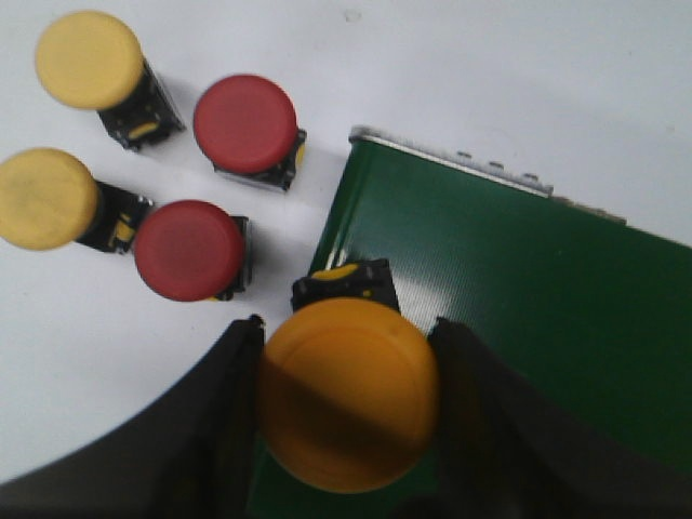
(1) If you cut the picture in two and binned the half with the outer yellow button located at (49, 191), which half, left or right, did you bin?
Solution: left
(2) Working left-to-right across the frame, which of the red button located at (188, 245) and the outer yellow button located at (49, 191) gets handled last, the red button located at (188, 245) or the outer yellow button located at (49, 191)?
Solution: the red button
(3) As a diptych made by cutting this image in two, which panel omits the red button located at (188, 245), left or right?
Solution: right
